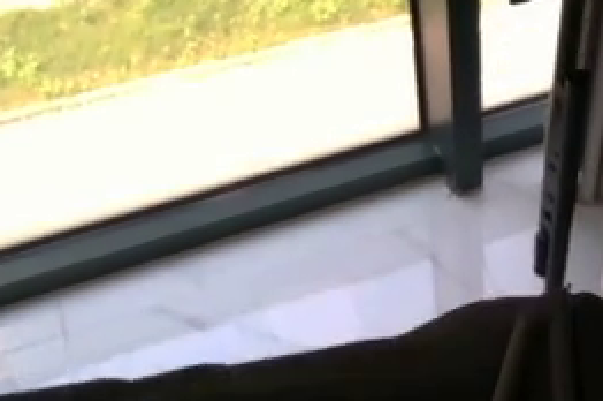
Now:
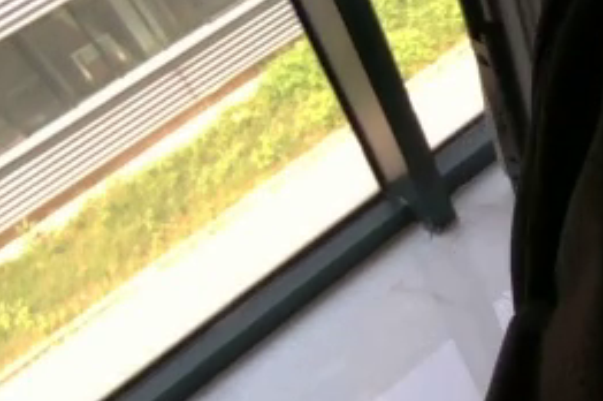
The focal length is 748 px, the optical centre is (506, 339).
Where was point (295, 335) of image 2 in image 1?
[284, 236]
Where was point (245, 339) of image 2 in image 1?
[233, 221]
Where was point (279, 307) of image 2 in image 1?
[279, 203]
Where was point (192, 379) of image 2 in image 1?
[168, 239]
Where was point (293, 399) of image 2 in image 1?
[258, 300]
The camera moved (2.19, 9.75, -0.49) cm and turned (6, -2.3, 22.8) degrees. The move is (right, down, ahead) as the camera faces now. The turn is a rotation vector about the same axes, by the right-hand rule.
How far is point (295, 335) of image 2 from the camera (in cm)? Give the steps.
In image 1: (284, 236)
Lens distortion: small
Corrected for the turn = (284, 236) rotated by (-6, 2.3, -22.8) degrees = (309, 400)
Shift in y = 400 - 335 = 65 px
Pixels from centre = 400 - 339 = 61 px
Depth = (focal length * move down - pixels from centre * move ahead) / shift = (748 * 9.75 - 61 * (-0.49)) / 65 = (7293 - (-29.89)) / 65 = 7322.89 / 65 = 112.7 cm
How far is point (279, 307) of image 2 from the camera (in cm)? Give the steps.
In image 1: (279, 203)
Lens distortion: small
Corrected for the turn = (279, 203) rotated by (-6, 2.3, -22.8) degrees = (293, 372)
Shift in y = 372 - 307 = 65 px
Pixels from centre = 372 - 339 = 33 px
Depth = (focal length * move down - pixels from centre * move ahead) / shift = (748 * 9.75 - 33 * (-0.49)) / 65 = (7293 - (-16.17)) / 65 = 7309.17 / 65 = 112.4 cm
